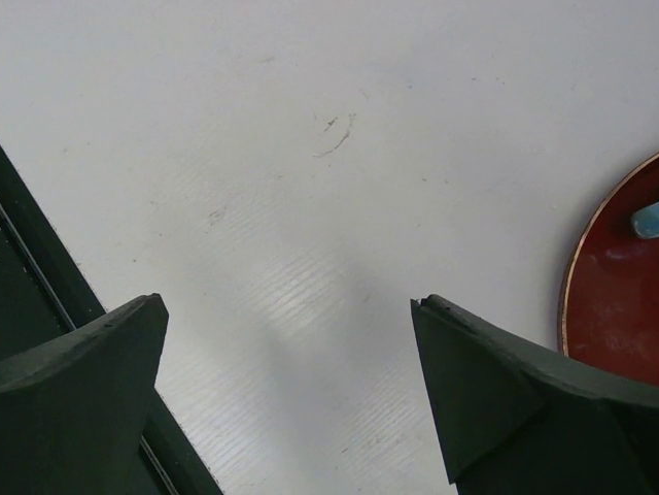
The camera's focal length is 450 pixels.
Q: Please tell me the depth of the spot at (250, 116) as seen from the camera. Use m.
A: 0.359 meters
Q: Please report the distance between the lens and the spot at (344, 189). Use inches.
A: 13.7 inches
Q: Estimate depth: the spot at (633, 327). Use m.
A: 0.327 meters
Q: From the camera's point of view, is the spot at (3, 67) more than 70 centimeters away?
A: no
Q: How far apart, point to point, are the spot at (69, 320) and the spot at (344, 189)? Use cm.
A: 24.1 centimeters
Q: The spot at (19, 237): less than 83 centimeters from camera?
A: yes
